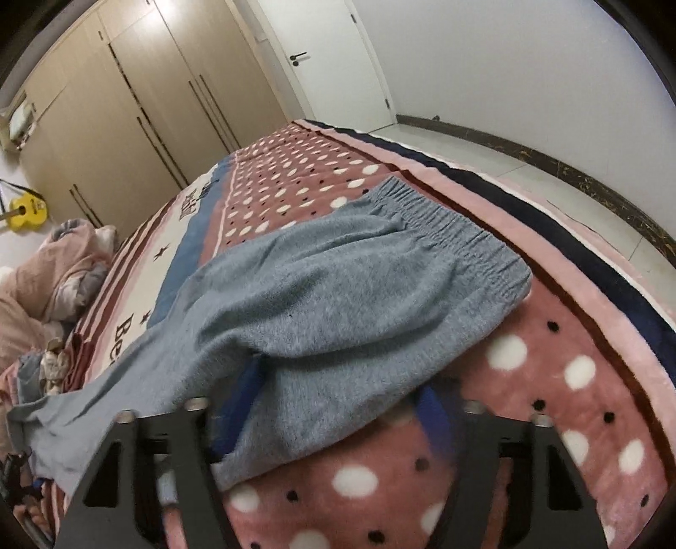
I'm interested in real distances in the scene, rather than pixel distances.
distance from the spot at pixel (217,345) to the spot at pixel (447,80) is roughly 2051 mm
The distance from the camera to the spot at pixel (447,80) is 1251 mm.
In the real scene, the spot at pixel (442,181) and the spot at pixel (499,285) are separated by 159 mm, point to point.
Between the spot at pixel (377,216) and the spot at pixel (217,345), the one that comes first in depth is the spot at pixel (217,345).
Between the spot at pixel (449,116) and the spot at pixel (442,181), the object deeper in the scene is the spot at pixel (449,116).
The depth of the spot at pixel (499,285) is 107 mm.
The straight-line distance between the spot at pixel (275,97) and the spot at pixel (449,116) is 1280 mm.
